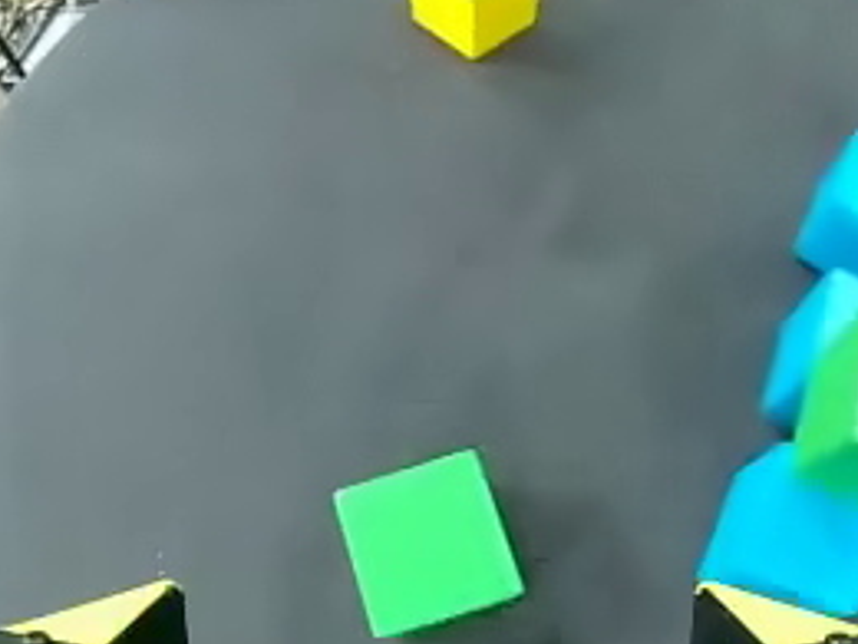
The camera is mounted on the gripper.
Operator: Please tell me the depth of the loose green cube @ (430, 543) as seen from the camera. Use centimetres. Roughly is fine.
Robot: 13
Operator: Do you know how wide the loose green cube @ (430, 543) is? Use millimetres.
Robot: 30
